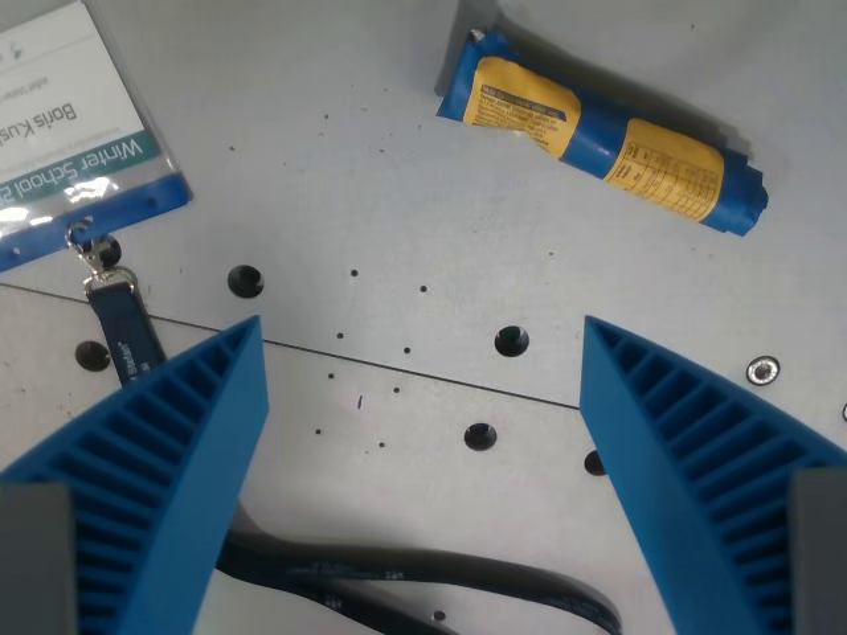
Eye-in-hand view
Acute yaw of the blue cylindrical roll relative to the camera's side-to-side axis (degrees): 21°
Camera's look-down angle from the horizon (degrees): 65°
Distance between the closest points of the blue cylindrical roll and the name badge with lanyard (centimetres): 17.4 cm
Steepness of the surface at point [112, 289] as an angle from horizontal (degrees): 8°
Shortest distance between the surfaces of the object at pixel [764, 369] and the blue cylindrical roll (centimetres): 9.2 cm
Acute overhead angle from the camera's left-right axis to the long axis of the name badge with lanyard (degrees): 77°
